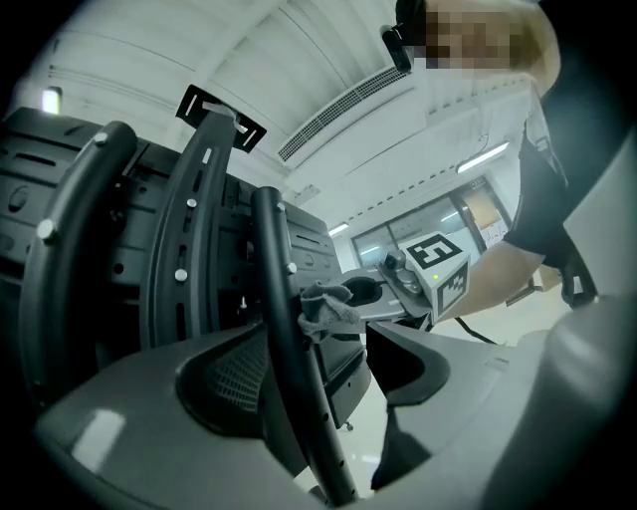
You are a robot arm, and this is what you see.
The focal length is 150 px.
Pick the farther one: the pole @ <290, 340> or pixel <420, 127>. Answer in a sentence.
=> Between the pole @ <290, 340> and pixel <420, 127>, the more distant from the lens is pixel <420, 127>.
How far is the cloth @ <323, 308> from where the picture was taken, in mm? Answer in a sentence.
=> Looking through the camera, the cloth @ <323, 308> is about 132 millimetres away.
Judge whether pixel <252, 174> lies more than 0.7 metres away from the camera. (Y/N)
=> Y
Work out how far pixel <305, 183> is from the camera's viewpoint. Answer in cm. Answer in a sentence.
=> In this image, the depth of pixel <305, 183> is roughly 168.4 centimetres.
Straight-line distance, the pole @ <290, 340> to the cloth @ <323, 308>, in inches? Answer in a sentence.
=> A straight line from the pole @ <290, 340> to the cloth @ <323, 308> would be 2.2 inches long.
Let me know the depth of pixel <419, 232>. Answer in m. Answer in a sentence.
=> In this image, the depth of pixel <419, 232> is roughly 3.057 metres.
